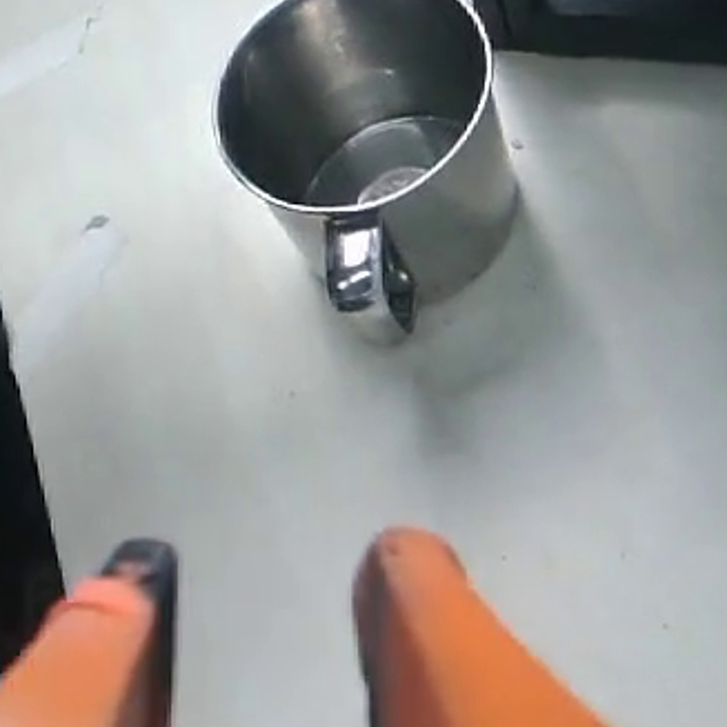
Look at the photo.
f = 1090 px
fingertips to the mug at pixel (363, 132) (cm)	29
